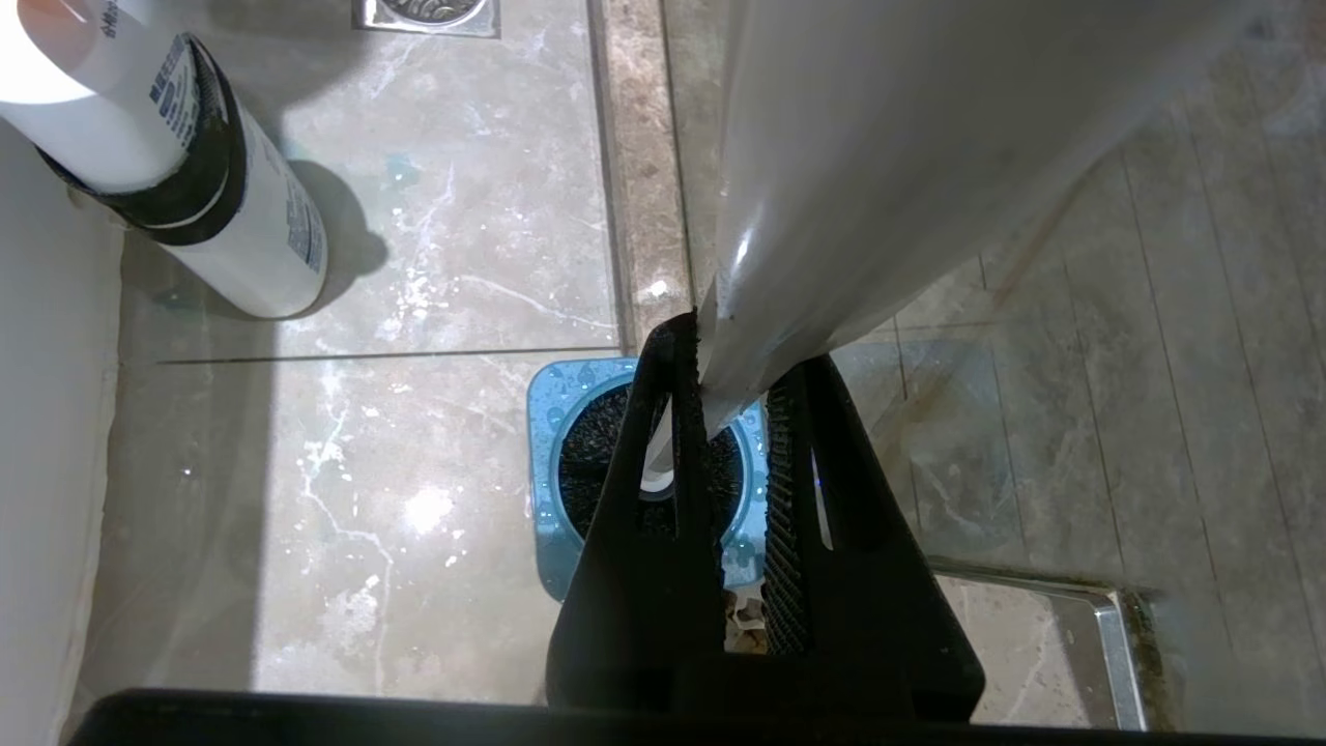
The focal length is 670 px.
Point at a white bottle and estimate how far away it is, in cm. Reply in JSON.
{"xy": [223, 197], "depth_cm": 28.8}
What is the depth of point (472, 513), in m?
0.427
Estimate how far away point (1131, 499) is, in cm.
51.7
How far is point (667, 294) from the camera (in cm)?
43.7
